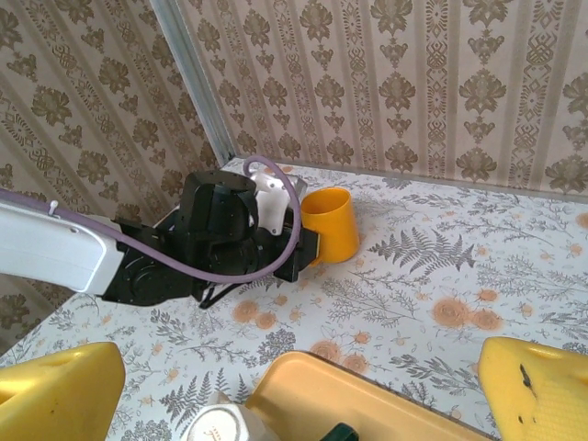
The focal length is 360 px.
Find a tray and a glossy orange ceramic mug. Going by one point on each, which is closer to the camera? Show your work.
Tray: pixel (303, 395), depth ≈ 42.2 cm
Glossy orange ceramic mug: pixel (342, 231), depth ≈ 52.3 cm
Compare the depths: 42.2 < 52.3
Answer: tray
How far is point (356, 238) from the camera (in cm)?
56.5
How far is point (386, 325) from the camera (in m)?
0.47
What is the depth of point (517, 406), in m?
0.08
